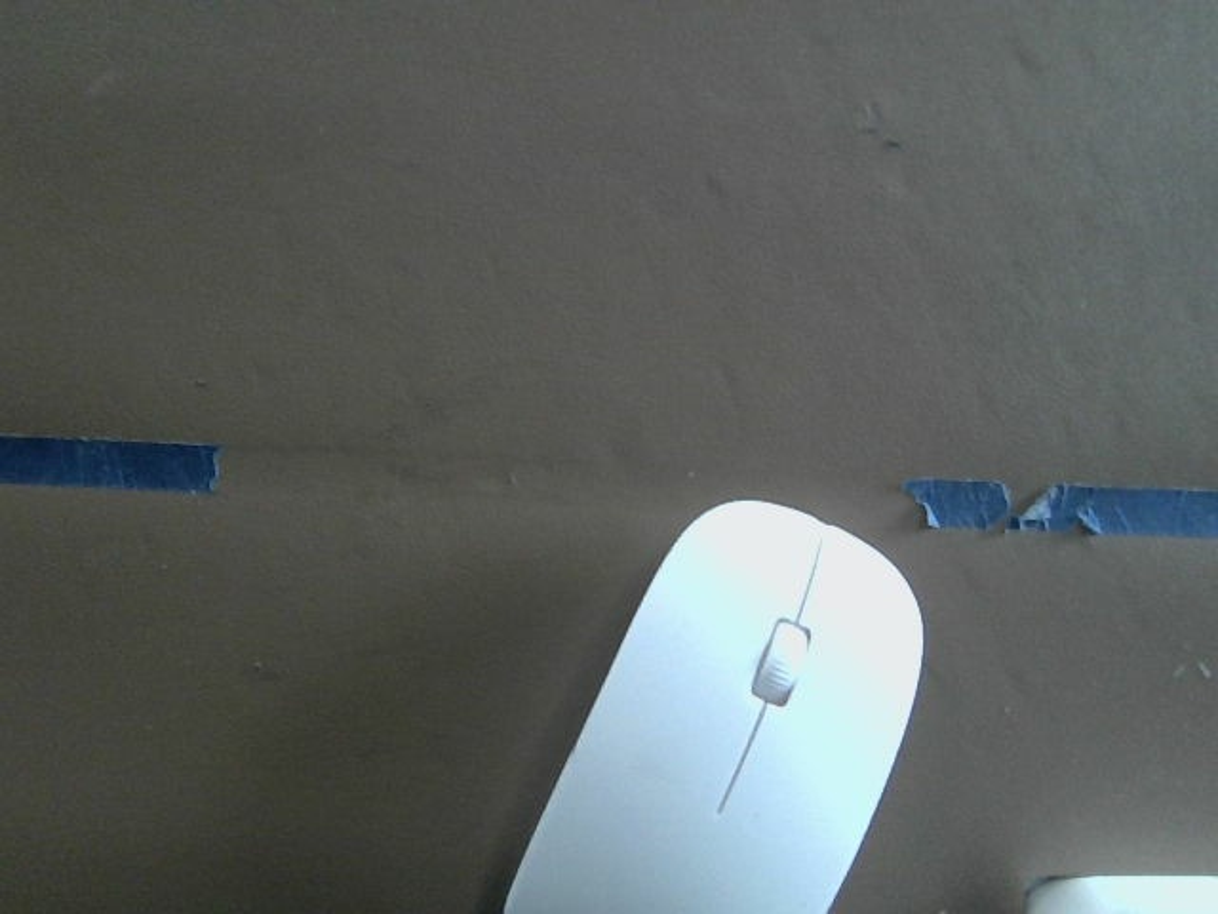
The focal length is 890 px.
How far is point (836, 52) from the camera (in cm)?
17.7
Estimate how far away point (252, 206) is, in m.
0.178
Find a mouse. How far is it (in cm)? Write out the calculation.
Pixel: (726, 775)
Edges: (602, 687), (873, 813)
Apparent size = sqrt((873 - 602)**2 + (813 - 687)**2) = 299 px
Actual size ~ 5.6 cm
Depth = focal length * actual size / apparent size = 890 * 5.6 / 299 = 16.7 cm
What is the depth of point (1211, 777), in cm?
19.1
